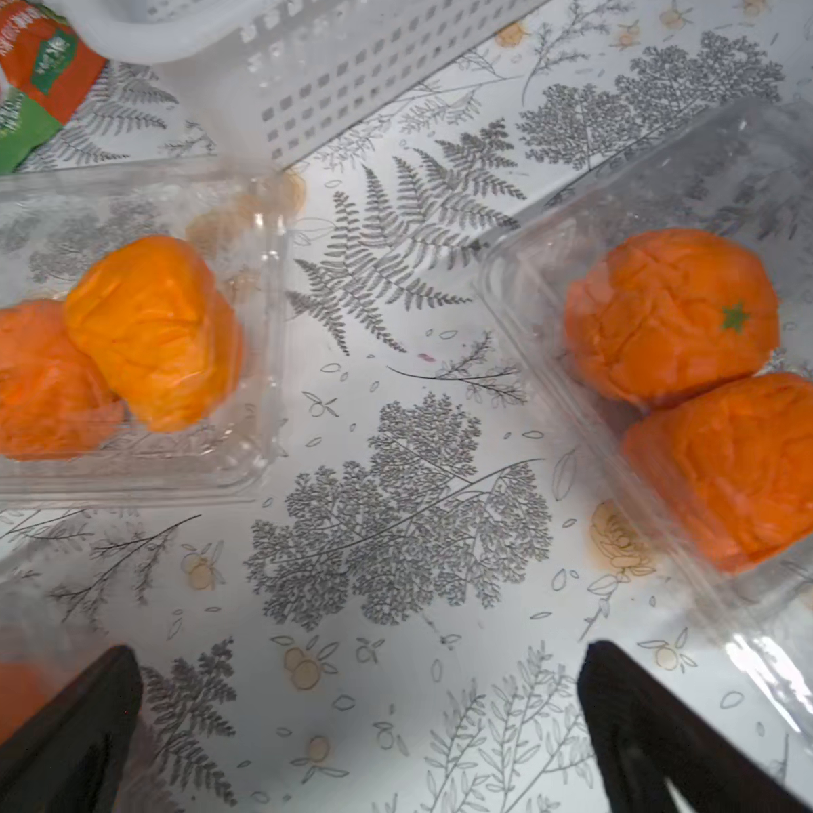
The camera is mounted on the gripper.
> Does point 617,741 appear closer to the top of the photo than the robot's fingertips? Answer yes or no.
No
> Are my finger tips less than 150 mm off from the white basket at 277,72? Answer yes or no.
No
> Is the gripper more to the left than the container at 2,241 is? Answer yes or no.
No
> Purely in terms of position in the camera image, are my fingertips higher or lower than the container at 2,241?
Lower
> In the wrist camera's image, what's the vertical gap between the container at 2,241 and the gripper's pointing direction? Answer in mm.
46 up
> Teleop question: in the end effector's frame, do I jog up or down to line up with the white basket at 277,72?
up
